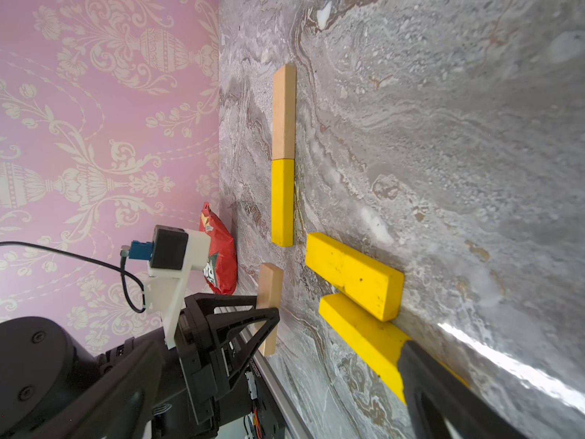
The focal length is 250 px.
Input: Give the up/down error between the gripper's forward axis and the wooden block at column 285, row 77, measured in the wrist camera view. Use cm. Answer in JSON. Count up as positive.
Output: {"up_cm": 9.3}
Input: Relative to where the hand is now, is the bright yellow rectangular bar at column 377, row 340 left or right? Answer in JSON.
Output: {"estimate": "right"}
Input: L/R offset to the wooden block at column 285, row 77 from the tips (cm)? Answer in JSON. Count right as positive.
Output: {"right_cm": 0.7}
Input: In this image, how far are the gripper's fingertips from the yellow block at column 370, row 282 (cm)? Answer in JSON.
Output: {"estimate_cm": 9.3}
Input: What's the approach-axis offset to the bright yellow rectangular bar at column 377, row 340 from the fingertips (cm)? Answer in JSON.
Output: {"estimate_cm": 4.0}
